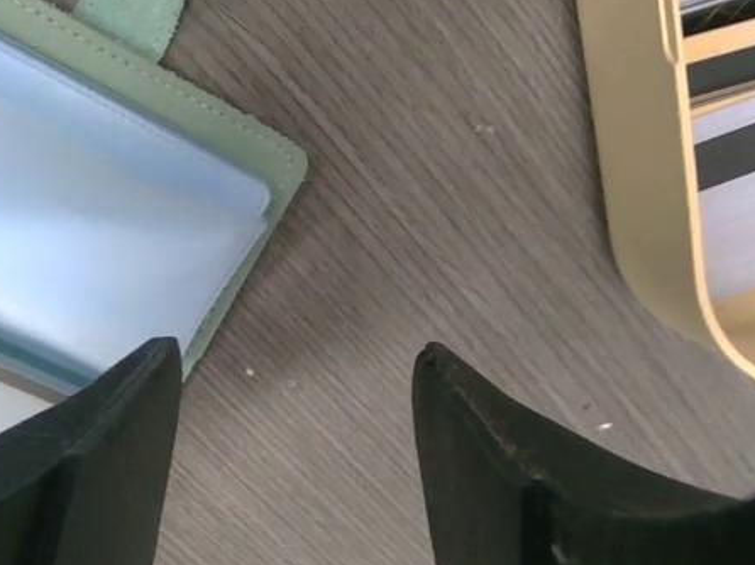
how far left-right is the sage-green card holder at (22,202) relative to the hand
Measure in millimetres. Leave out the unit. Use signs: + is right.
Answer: -60
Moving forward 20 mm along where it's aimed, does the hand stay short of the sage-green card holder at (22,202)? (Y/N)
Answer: Y
